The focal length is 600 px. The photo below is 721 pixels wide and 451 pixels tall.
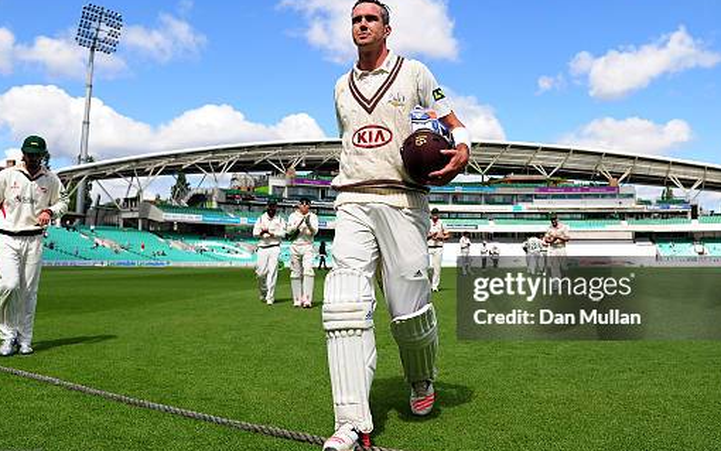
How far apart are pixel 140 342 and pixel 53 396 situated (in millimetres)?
3057

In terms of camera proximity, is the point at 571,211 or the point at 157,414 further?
the point at 571,211

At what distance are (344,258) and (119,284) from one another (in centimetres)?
1993

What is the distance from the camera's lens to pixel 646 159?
71.3m

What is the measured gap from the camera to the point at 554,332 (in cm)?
800

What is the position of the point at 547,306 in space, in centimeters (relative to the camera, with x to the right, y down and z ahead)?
(319, 137, 1018)

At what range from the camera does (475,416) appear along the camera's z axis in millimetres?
3916

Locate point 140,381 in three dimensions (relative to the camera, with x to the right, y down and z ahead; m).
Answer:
(-1.86, 1.31, 5.18)

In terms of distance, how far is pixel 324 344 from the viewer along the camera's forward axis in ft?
23.8

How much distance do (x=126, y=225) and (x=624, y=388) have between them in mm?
75377

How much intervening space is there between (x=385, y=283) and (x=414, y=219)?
441 mm

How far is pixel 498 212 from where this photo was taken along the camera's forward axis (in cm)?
7877

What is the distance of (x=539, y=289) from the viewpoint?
13.7 m

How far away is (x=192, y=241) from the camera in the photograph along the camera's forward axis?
2665 inches

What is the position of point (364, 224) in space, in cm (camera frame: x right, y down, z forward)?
(2, -1, 369)

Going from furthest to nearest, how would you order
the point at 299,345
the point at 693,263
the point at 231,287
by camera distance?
the point at 693,263 > the point at 231,287 > the point at 299,345

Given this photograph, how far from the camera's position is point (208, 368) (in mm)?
5752

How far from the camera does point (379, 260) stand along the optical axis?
3.81 meters

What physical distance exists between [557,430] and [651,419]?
2.38 feet

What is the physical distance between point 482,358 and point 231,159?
220ft

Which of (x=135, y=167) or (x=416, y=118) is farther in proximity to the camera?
(x=135, y=167)

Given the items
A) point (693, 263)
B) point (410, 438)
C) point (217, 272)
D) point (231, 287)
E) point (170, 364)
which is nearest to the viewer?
point (410, 438)

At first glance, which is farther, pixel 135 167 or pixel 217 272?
pixel 135 167
